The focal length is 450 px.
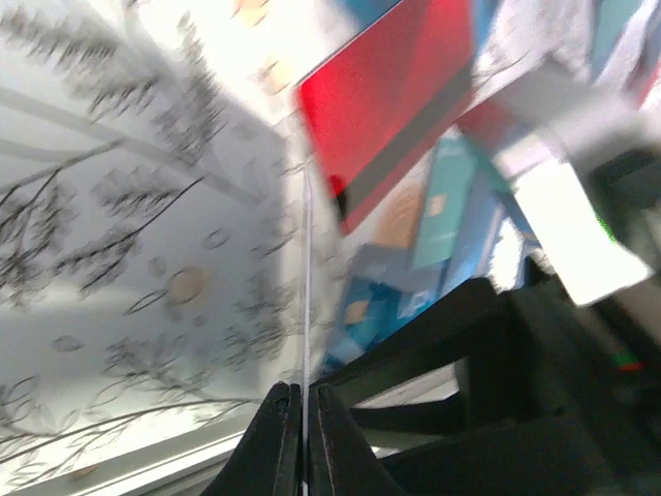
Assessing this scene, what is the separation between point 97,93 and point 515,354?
0.131 metres

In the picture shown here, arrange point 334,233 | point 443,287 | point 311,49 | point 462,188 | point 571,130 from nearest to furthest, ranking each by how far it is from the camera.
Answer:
point 571,130 → point 311,49 → point 334,233 → point 462,188 → point 443,287

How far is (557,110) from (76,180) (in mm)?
94

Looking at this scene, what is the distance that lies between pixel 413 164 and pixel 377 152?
0.025 m

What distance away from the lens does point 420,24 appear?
140mm

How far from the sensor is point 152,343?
102 mm

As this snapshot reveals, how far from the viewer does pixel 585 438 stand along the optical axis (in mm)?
95

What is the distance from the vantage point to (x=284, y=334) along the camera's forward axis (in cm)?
14.0

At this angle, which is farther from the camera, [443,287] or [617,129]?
[443,287]

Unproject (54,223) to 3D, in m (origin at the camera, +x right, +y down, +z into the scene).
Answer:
(-0.050, -0.004, 0.077)

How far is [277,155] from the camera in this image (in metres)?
0.113

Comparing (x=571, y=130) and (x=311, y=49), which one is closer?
(x=571, y=130)

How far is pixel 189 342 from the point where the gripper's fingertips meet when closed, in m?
0.036

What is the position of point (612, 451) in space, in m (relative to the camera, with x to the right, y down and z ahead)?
(0.056, 0.040, 0.093)

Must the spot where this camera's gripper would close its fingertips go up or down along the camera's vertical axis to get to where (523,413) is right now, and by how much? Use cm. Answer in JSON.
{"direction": "down", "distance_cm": 2.0}

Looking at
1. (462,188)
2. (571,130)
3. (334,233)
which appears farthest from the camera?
(462,188)

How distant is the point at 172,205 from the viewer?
0.311 ft

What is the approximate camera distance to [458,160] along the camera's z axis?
7.42 inches

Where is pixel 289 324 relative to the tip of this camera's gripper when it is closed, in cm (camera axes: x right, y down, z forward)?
(-0.7, -1.0, 4.5)

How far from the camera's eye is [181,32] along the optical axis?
84mm

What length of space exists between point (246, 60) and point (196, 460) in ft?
0.360

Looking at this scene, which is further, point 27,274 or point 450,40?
point 450,40

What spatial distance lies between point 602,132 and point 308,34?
67 mm

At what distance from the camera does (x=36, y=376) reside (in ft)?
0.274

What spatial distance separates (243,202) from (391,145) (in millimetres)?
61

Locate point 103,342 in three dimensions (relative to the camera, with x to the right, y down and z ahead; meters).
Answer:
(-0.049, 0.020, 0.092)

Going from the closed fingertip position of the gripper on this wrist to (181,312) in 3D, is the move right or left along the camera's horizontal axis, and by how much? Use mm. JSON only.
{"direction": "left", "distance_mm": 31}
